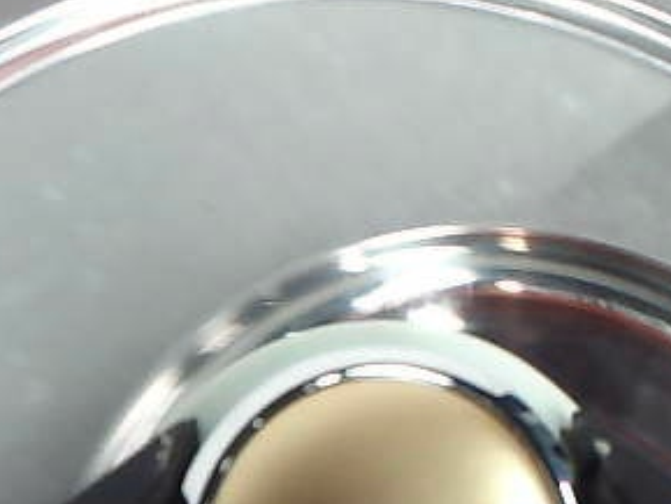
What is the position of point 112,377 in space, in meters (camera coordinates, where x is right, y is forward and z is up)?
(-0.043, 0.207, -0.024)

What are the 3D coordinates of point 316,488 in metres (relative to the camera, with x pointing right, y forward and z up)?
(-0.002, 0.107, -0.024)

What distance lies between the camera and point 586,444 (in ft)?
0.391

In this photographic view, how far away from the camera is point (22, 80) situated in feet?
0.654

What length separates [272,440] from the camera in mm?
110

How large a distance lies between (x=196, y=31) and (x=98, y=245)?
47mm

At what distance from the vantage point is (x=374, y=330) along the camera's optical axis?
121 millimetres

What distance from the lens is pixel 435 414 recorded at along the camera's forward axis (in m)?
0.110

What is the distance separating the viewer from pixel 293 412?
0.111 metres

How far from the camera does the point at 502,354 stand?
0.398ft

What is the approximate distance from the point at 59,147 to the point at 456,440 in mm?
125

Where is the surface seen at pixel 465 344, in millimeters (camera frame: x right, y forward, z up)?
(15, 119, -11)

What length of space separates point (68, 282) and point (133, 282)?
1.3cm

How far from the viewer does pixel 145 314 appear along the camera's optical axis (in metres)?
0.215

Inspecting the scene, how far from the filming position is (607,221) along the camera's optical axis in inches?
17.72
